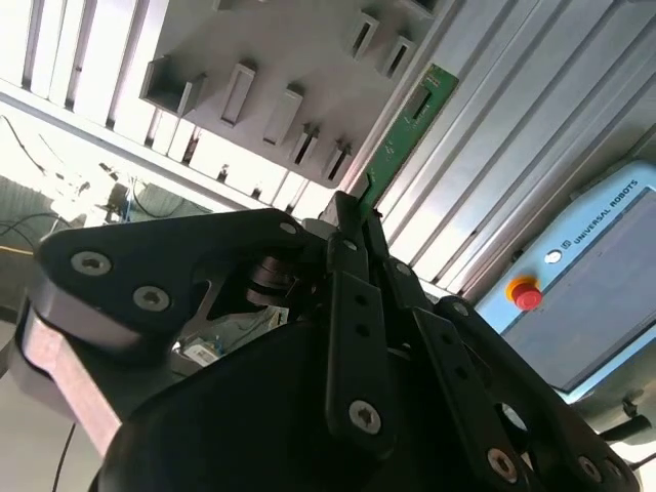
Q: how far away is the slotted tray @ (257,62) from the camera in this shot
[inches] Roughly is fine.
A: 14
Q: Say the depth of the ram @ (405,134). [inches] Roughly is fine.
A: 6
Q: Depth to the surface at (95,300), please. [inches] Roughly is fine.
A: 3
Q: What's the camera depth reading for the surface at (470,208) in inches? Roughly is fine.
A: 17
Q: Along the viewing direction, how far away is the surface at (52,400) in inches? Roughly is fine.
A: 3
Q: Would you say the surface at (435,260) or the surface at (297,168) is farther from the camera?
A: surface at (435,260)
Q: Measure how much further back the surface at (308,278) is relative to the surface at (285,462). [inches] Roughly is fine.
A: 2
